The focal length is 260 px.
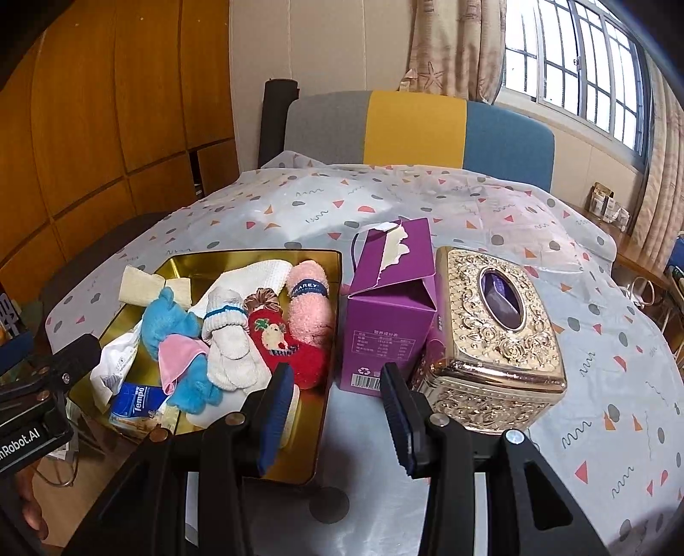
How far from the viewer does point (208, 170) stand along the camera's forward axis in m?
1.183

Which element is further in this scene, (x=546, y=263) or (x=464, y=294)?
(x=546, y=263)

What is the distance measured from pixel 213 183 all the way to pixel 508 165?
1420 millimetres

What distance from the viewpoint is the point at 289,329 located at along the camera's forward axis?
26.3cm

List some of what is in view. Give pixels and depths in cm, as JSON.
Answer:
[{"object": "red sock", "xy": [290, 346], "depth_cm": 24.4}, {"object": "ornate gold tissue box", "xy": [492, 342], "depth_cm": 15.5}, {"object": "purple carton", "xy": [389, 316], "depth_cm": 16.9}]

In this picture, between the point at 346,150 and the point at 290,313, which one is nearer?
the point at 290,313

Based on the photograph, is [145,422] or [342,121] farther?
[342,121]

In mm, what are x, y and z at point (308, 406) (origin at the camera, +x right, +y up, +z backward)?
(-25, -96, -220)

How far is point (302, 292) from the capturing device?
28.9 cm

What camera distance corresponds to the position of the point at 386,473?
176 mm

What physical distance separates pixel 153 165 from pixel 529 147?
1.555m

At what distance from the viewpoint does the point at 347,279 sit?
378mm

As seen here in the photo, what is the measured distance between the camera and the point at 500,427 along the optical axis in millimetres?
164

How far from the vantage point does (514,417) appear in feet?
0.504

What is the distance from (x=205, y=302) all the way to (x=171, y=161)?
109.3 cm

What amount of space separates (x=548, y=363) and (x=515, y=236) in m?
0.451

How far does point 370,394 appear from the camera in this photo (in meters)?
0.232

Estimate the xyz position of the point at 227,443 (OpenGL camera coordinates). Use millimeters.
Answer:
(-31, -41, -62)
